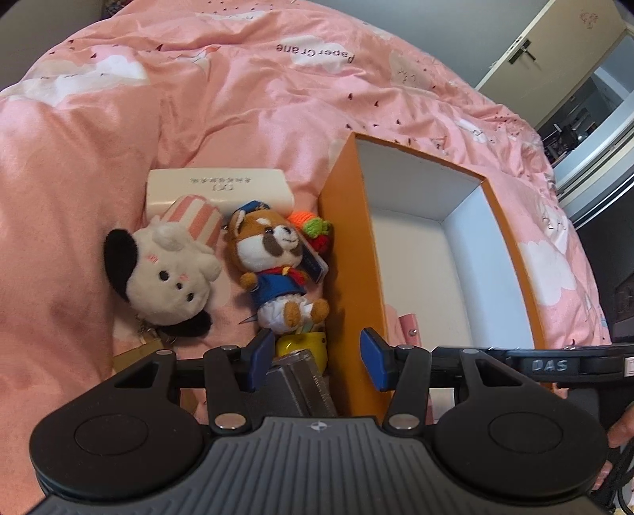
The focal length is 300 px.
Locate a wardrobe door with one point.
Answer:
(555, 44)

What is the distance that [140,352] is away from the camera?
6.94 inches

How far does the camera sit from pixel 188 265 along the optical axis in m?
0.210

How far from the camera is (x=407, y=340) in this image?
0.248 metres

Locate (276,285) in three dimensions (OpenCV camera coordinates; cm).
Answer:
(-3.4, 1.6, 24.7)

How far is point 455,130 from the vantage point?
65.6 cm

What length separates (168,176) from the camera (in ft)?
0.875

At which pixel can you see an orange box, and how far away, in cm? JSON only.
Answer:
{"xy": [344, 254], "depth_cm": 28.4}

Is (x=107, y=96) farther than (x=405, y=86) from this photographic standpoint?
No

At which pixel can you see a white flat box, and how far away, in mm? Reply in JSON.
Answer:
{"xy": [218, 190], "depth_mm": 284}

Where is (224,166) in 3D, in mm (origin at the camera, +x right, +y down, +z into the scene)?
(-109, -117, 322)

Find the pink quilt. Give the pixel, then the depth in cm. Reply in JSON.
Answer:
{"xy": [238, 99], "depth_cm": 36.9}

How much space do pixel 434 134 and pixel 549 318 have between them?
473 mm

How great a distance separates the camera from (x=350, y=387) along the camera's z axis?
0.785 ft

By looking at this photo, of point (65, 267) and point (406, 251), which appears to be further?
point (406, 251)

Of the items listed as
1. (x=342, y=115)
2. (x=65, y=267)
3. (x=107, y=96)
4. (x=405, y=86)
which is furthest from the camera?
(x=405, y=86)

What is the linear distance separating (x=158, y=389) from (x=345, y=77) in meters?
0.649

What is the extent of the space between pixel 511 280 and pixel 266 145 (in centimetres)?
35.6

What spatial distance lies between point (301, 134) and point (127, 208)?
0.813 feet

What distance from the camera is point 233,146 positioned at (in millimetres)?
338

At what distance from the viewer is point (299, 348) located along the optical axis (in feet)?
0.905
